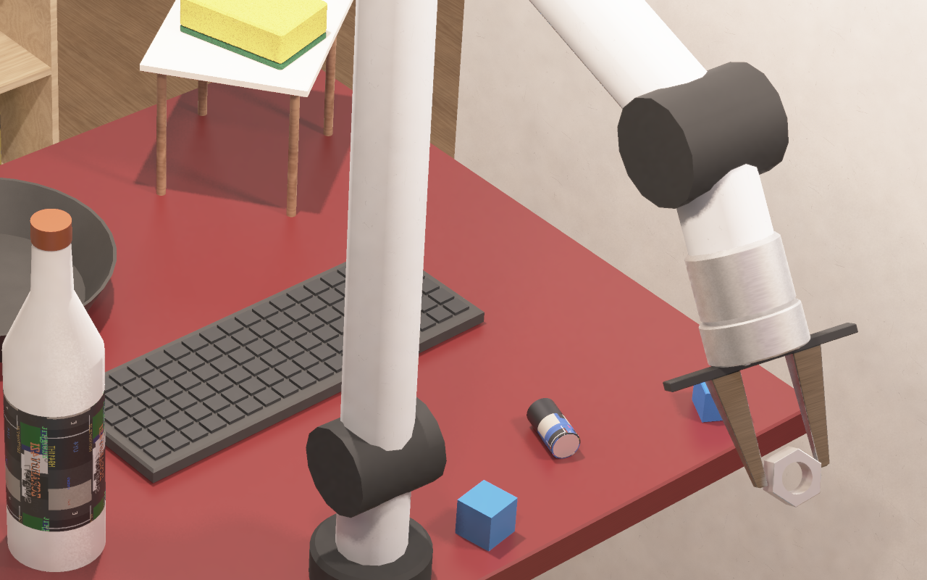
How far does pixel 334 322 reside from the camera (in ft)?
9.27

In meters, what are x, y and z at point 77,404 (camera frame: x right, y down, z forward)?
(-0.287, 0.085, 2.482)

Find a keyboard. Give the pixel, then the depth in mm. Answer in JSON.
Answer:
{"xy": [248, 372], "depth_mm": 2767}

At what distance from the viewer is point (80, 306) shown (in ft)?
8.10

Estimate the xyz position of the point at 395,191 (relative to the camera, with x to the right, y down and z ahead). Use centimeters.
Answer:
(-4.8, -7.0, 234.7)

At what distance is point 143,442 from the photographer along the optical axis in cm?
267.8

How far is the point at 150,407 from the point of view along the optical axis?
271.9cm

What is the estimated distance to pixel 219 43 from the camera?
2.94 m

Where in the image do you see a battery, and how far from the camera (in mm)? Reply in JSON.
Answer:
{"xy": [553, 428], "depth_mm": 2712}

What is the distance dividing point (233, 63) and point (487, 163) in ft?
1.87

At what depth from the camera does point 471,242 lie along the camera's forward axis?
296.6cm

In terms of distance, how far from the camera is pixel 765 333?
6.750 ft

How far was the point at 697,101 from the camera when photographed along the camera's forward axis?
6.692 feet

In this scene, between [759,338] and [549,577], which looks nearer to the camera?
[759,338]

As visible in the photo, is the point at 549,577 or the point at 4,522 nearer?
the point at 4,522

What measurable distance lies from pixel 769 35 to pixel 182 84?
1979mm

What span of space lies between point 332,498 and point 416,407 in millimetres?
93

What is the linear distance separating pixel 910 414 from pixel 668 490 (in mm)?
438

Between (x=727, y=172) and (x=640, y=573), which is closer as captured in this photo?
(x=727, y=172)
